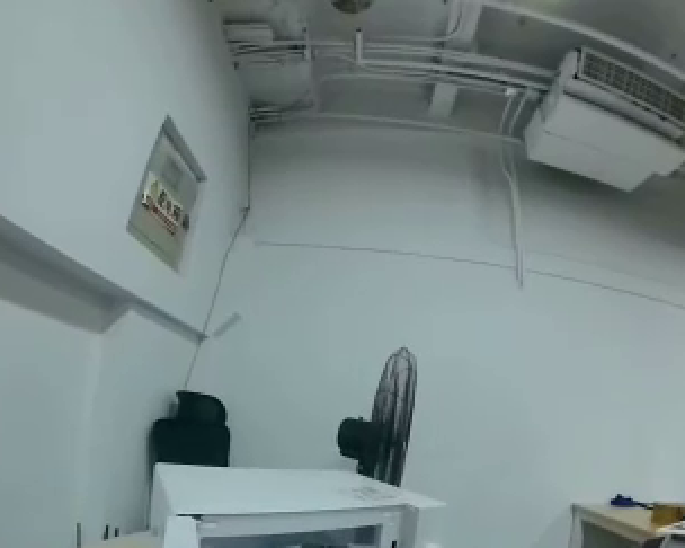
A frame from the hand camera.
Relative to the camera, the spot at pixel x=568, y=407 sits at a depth of 1.74 m.
The z-distance from the camera to the spot at pixel x=456, y=323 is 1.93 m.
In camera coordinates, the spot at pixel x=417, y=449 has a depth of 1.63 m.
Weighing the spot at pixel x=264, y=447 against the spot at pixel x=138, y=404 for camera distance, the nearer is the spot at pixel x=138, y=404.
The spot at pixel x=95, y=375 has a depth from the camera of 1.08 m.
